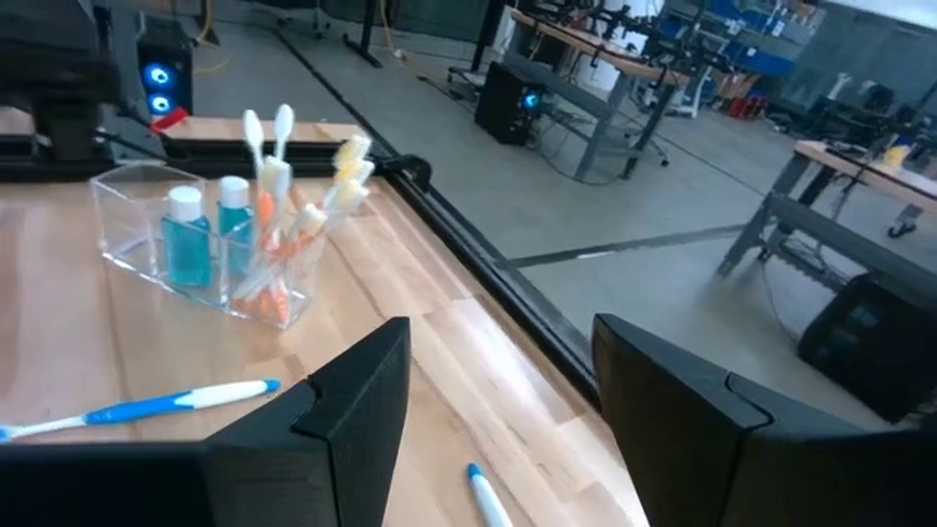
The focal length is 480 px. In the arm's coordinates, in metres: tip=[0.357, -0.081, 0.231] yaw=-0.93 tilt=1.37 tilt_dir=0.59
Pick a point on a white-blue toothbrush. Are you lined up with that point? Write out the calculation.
White-blue toothbrush: pixel (210, 395)
Spot straight below the gripper: below the image
Offset right in the image ≈ -0.141 m
Offset up in the image ≈ 0.152 m
Image right, in the arm's axes = (cos(yaw), sin(yaw)) = (cos(-0.93), sin(-0.93)) = (0.598, -0.802)
Image up, in the arm's axes = (-sin(yaw), cos(yaw)) = (0.802, 0.598)
Move = offset right * image right + offset up * image up = -0.141 * (0.598, -0.802) + 0.152 * (0.802, 0.598) = (0.038, 0.204) m
Target = tip + move = (0.357, -0.081) + (0.038, 0.204) = (0.395, 0.123) m
Length of the move = sqrt(0.038^2 + 0.204^2) = 0.208 m
Lined up (within 0.02 m)? 0.208 >= 0.02, so no
